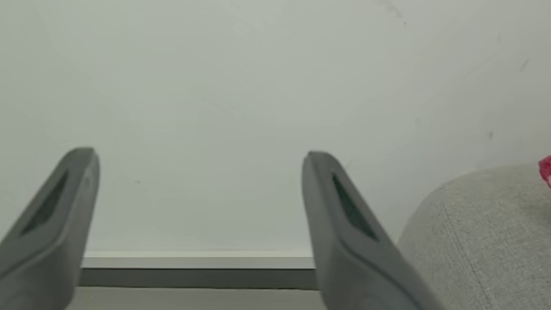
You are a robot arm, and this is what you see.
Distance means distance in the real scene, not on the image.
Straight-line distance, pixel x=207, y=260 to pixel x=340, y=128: 0.29m.
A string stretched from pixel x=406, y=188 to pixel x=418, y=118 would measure 0.11m.
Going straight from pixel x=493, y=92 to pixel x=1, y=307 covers 0.69m.
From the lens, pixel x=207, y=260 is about 0.80m away.
